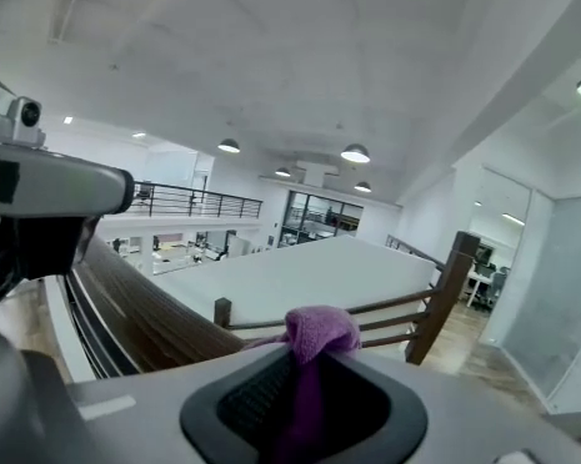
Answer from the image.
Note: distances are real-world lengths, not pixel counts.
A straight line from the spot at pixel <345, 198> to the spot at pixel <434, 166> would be 5.0 metres long.
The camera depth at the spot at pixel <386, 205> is 6.2 metres.
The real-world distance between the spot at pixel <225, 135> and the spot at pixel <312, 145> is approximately 2.8 metres.
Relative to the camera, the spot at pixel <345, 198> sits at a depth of 7.0 metres.
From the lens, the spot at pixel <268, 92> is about 3.7 metres away.
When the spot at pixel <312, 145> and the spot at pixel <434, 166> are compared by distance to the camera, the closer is the spot at pixel <434, 166>.
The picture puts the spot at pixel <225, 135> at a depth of 5.6 metres.
